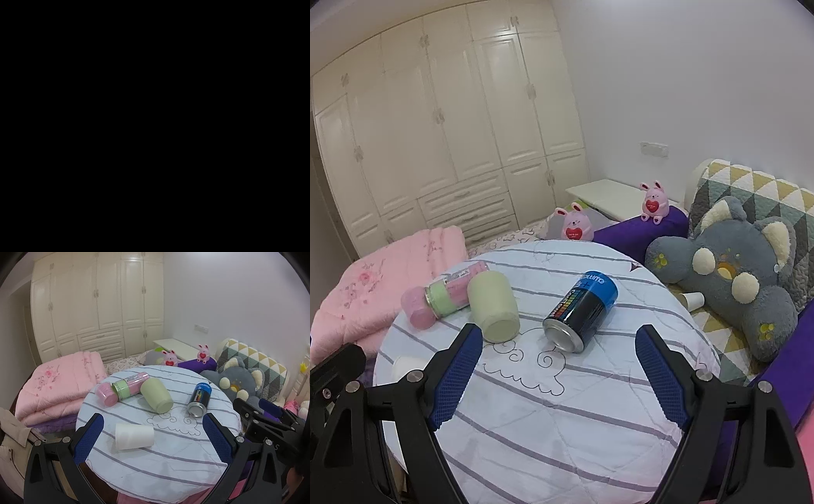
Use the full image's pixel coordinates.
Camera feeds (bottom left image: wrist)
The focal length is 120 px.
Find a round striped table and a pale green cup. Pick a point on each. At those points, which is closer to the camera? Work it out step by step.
Round striped table: at (174, 455), depth ≈ 24.3 cm
Pale green cup: at (156, 395), depth ≈ 35.0 cm
Depths: 24.3 < 35.0
Closer: round striped table
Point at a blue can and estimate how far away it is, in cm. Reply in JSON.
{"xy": [199, 399], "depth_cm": 32.5}
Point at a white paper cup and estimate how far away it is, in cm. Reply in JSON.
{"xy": [134, 435], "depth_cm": 23.7}
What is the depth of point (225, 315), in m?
0.97
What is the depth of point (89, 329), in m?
1.60
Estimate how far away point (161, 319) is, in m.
2.05
